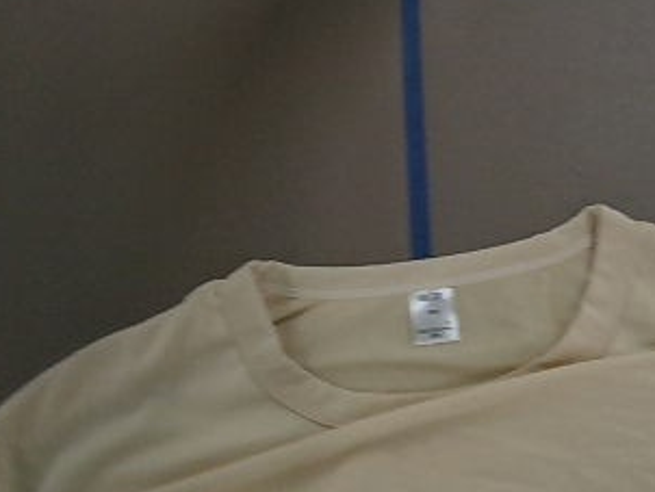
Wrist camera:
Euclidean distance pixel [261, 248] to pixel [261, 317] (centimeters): 3.7
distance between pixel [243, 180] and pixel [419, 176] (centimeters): 8.7
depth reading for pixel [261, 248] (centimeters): 48.5
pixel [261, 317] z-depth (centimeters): 46.8
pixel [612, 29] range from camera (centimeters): 50.2
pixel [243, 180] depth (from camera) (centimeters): 49.9
